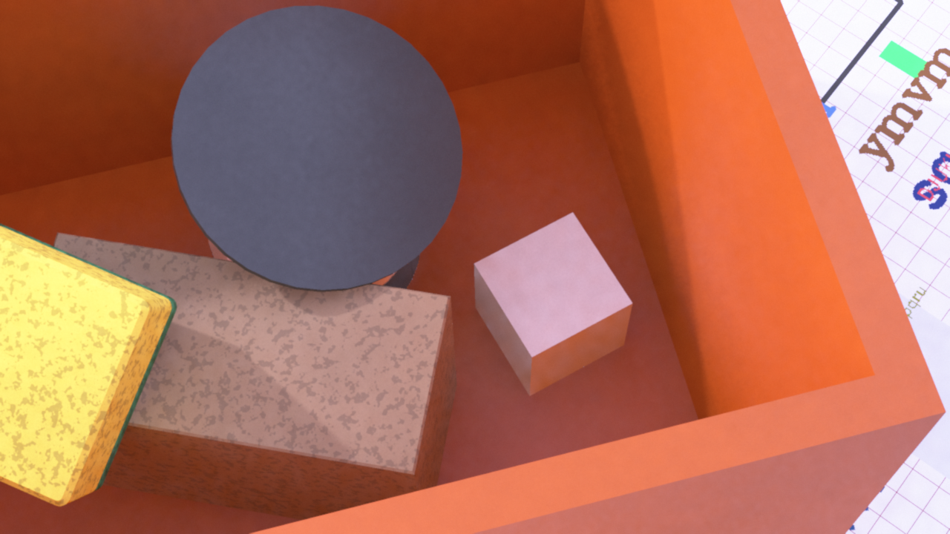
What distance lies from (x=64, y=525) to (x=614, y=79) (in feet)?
0.910

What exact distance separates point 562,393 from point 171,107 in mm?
197

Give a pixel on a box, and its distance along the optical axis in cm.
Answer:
[283,388], 52.5 cm

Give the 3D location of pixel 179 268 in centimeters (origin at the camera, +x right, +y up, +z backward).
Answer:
(-10.3, -0.1, -54.3)

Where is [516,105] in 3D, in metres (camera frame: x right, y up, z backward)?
(0.018, 0.070, -0.675)

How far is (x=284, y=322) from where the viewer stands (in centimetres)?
53.5

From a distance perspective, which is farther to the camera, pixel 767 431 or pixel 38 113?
pixel 38 113

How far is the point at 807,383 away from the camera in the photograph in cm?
45.4

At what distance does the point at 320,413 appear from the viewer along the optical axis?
0.521 m

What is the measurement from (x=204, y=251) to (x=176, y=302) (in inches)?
4.41

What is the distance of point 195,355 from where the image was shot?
1.739ft

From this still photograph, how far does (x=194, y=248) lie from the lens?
0.649 metres

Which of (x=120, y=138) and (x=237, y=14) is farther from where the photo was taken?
(x=120, y=138)

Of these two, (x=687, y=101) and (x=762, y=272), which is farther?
(x=687, y=101)

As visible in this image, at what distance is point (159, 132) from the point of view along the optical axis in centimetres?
64.7

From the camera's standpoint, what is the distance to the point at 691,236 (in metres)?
0.554

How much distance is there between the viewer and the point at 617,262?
0.644 m

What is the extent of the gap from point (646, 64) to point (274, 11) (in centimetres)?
13.4
